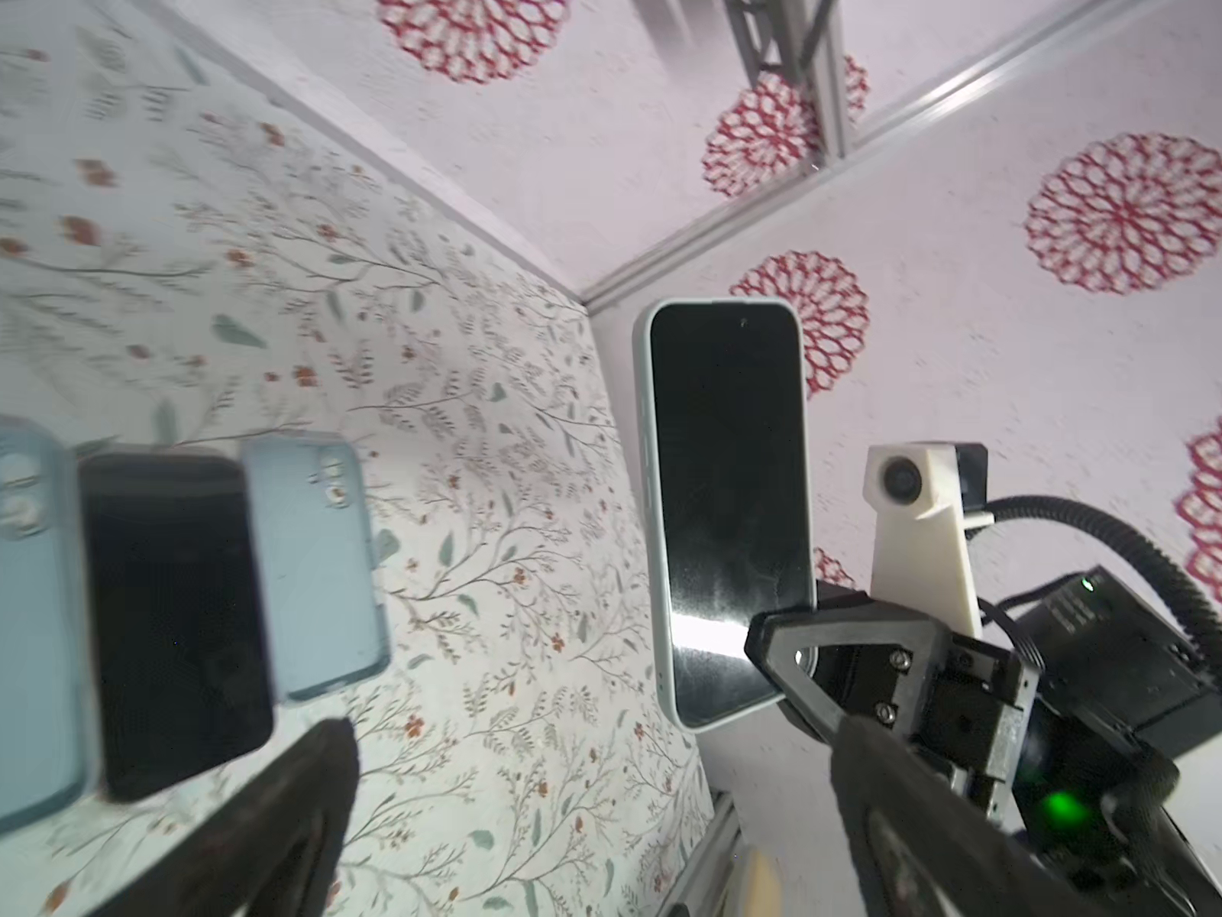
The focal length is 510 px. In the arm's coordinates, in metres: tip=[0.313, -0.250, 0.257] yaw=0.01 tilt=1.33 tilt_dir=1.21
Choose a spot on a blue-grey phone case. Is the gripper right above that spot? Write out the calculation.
Blue-grey phone case: at (305, 482)
Going straight down, the gripper lands at: (62, 827)
Offset right in the picture ≈ 0.038 m
Offset up in the picture ≈ 0.178 m
Picture right, in the arm's axes = (cos(yaw), sin(yaw)) = (cos(0.01), sin(0.01)) = (1.000, 0.010)
Picture up, in the arm's axes = (-sin(yaw), cos(yaw)) = (-0.010, 1.000)
Move = offset right × picture right + offset up × picture up = 0.038 × (1.000, 0.010) + 0.178 × (-0.010, 1.000) = (0.036, 0.178) m
Target = tip + move = (0.313, -0.250) + (0.036, 0.178) = (0.349, -0.072) m
Length of the move = √(0.036² + 0.178²) = 0.182 m
Lined up (within 0.02 m)? 0.182 ≥ 0.02, so no
